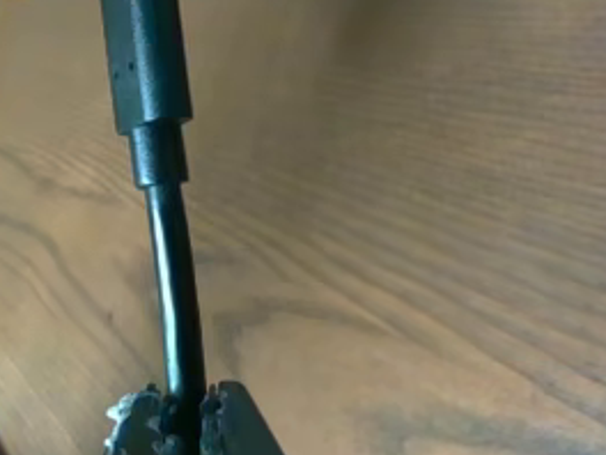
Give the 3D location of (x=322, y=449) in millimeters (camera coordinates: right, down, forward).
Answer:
(6, 89, 315)

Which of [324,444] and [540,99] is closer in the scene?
[540,99]

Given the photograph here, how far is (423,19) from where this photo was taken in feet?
1.112

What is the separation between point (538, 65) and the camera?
0.960 feet

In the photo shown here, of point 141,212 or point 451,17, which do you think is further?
point 141,212

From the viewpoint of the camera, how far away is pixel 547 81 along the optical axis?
0.944 feet

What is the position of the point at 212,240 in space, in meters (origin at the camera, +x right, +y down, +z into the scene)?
(-0.050, 0.007, 0.406)

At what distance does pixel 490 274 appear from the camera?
283 mm

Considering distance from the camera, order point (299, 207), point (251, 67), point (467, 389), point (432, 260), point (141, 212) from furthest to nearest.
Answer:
1. point (141, 212)
2. point (251, 67)
3. point (299, 207)
4. point (432, 260)
5. point (467, 389)

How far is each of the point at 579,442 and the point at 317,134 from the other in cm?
18.0

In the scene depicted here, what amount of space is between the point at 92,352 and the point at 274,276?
0.164m

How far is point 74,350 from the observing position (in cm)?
47.9

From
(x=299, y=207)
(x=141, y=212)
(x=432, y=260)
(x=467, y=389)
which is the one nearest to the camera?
(x=467, y=389)

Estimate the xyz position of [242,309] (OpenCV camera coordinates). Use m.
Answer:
(-0.031, 0.040, 0.373)

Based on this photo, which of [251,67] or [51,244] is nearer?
[251,67]

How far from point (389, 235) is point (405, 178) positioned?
25 mm

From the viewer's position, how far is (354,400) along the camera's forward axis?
1.017 feet

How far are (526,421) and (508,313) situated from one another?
0.036 m

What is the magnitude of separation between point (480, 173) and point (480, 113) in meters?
0.025

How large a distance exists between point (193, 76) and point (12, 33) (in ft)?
1.312

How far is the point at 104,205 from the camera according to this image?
50.3cm

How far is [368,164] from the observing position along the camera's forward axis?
0.339 metres

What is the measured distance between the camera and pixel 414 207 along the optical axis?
0.315 meters
